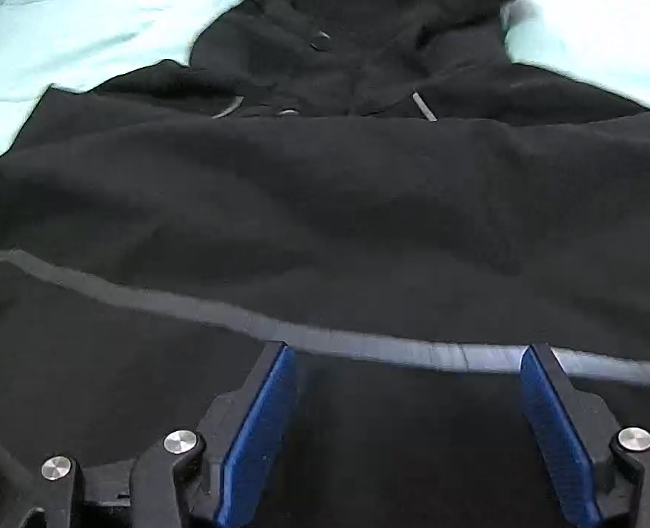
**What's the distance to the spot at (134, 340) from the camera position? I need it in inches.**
About 6.6 inches.

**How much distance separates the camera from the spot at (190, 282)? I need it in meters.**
0.177 meters, roughly.

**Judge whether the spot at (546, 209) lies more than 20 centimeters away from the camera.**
no

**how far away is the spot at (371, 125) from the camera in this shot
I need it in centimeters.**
I'd estimate 18.4 centimeters.

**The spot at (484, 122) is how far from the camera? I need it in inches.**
Close to 6.8 inches.

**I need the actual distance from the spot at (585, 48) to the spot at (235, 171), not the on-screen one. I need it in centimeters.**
Around 24.2 centimeters, point to point.

